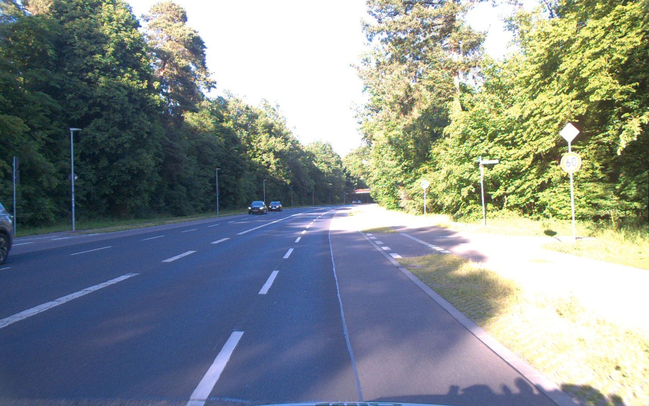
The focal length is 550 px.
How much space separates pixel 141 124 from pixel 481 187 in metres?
23.5

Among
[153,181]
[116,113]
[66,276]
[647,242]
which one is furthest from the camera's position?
[153,181]

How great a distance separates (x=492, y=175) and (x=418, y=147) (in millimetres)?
22315

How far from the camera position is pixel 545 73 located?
86.6 feet

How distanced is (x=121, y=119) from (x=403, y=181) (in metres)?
26.0

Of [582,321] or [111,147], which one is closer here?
[582,321]

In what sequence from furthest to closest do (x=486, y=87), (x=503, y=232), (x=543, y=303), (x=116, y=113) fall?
(x=116, y=113) → (x=486, y=87) → (x=503, y=232) → (x=543, y=303)

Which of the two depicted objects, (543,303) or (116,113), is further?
(116,113)

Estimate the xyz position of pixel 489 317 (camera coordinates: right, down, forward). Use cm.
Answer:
(214, 150, 733)

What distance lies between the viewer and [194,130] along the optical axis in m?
72.9

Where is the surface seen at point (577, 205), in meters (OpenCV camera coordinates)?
(14.22, 0.31, 31.30)

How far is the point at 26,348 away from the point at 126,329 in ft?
3.60

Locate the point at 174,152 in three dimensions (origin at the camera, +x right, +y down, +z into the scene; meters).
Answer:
(-14.41, -4.20, 50.55)

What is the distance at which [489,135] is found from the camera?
29.7 metres

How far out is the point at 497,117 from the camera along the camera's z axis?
91.9 feet

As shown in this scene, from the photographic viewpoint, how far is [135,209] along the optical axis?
46205 millimetres

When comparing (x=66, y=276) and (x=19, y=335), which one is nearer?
(x=19, y=335)

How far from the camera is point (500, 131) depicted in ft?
93.8

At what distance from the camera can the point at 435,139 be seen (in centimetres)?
5186

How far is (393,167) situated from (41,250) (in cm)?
3916

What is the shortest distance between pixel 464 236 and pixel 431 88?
64.5ft

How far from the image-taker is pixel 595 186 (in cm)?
2620

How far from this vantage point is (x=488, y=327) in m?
6.84
